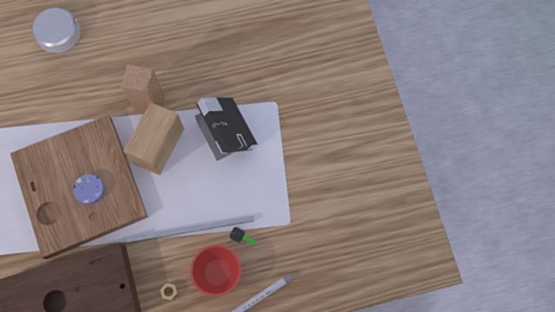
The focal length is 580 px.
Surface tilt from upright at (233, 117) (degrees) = 44
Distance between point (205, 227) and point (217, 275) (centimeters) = 8.4
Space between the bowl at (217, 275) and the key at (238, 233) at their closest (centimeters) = 3.1
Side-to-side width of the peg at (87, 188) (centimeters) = 5.1
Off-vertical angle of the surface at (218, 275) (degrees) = 90
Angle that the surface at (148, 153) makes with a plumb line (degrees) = 90
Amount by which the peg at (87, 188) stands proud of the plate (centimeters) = 1.6
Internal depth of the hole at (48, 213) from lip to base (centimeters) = 1.3
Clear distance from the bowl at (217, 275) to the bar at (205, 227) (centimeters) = 4.1
